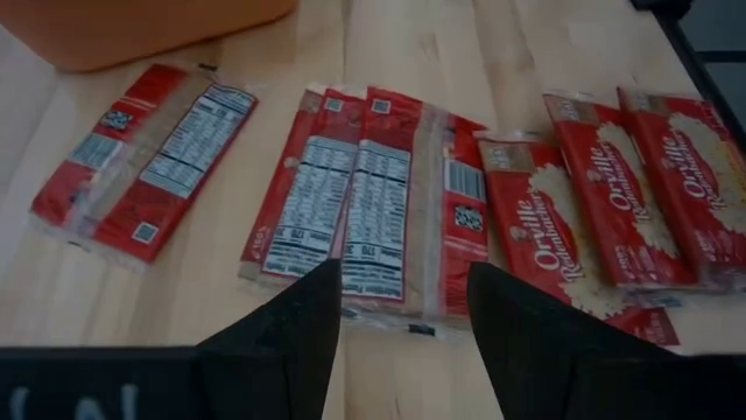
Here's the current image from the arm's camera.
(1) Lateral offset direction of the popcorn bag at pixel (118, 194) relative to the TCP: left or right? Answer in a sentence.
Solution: From the hand's current position, the popcorn bag at pixel (118, 194) is to the left.
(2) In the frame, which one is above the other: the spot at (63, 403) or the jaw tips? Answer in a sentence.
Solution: In the frame, the jaw tips are above the spot at (63, 403).
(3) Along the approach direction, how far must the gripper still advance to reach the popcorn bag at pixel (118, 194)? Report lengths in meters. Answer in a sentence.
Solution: The gripper's remaining advance to be level with the popcorn bag at pixel (118, 194) is 0.164 m.
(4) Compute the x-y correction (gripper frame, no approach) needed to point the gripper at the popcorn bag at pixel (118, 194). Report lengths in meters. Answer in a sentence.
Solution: In the end effector's frame, pointing the fingers straight at the popcorn bag at pixel (118, 194) calls for a shift of 0.198 m left and 0.024 m down.
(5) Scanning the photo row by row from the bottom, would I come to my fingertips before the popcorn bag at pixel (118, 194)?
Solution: Yes.
